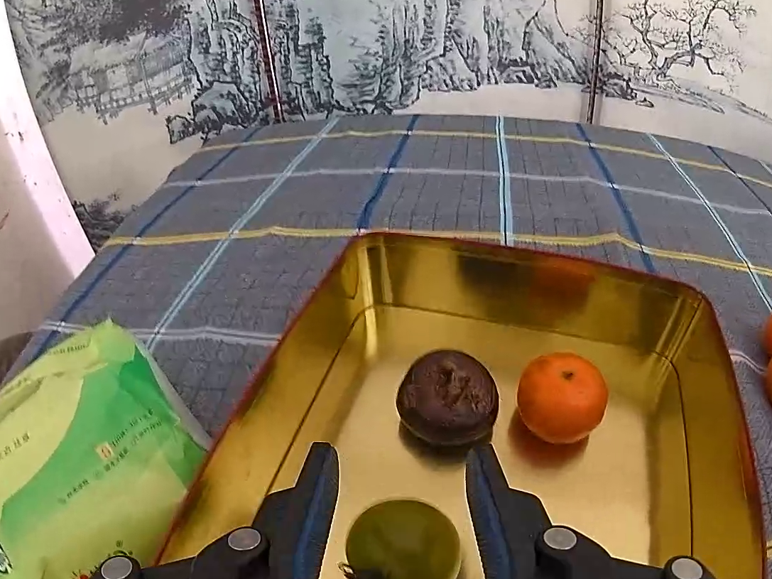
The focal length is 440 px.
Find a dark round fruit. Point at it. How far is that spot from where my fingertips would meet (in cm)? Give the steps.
Where the fingertips would meet: at (402, 458), depth ≈ 13.1 cm
Dark round fruit: at (447, 395), depth ≈ 16.9 cm
Forward = object depth - fingertip depth = 16.9 - 13.1 = 3.8 cm
Right of the fingertips ≈ 1.7 cm
Down from the fingertips ≈ -1.5 cm
Total distance = sqrt(forward^2 + right^2 + down^2) = sqrt(3.8^2 + 1.7^2 + (-1.5)^2) = 4.4 cm
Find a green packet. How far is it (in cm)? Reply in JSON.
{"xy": [77, 469], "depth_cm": 11.6}
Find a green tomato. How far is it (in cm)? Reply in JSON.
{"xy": [404, 549], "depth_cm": 12.1}
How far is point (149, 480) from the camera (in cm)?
12.7
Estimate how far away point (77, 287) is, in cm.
28.4
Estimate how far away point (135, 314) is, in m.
0.254
